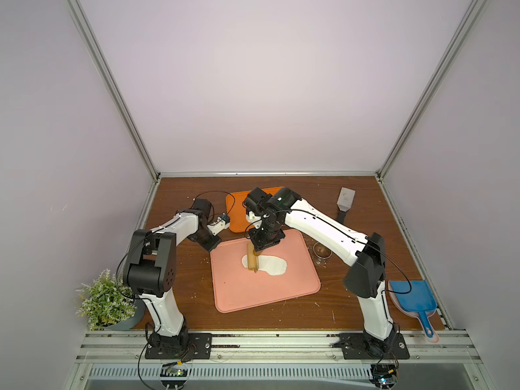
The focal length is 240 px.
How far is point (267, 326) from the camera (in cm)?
78.8
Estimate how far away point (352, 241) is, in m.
0.51
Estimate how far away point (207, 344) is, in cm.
75.4
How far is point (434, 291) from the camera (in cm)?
90.1
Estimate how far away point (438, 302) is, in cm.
87.8
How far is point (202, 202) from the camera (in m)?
0.84
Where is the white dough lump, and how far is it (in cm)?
(275, 266), 91.0 cm
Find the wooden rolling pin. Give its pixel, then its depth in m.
(252, 261), 0.858 m
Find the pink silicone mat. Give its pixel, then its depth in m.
(229, 275), 0.901 m
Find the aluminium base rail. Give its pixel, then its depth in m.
(123, 354), 0.746 m
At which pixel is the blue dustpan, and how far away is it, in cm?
(420, 302), 82.1 cm
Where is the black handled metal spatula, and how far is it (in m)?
(344, 202), 1.124 m
